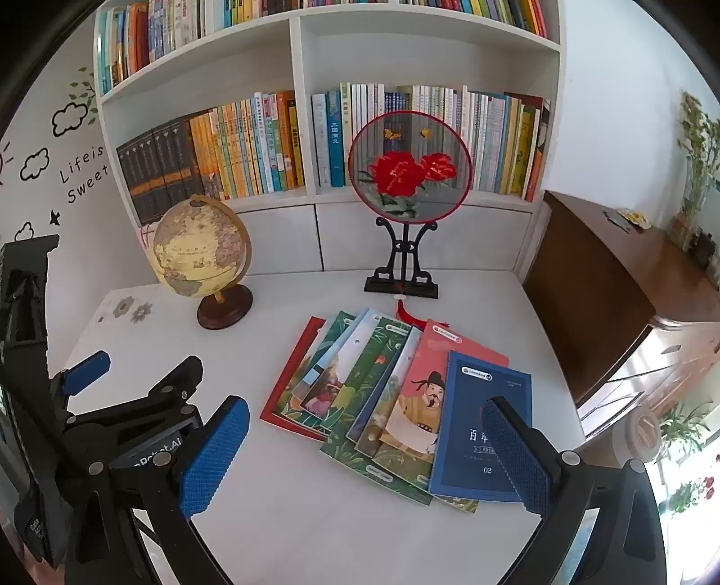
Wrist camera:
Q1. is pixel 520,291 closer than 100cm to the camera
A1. Yes.

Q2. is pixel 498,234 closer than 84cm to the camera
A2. Yes.

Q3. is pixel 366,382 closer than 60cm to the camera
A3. Yes.

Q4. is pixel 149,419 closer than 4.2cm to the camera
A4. No.

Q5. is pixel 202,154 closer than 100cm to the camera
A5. Yes.

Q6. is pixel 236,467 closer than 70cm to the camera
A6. Yes.

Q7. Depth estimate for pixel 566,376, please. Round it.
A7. 43cm.

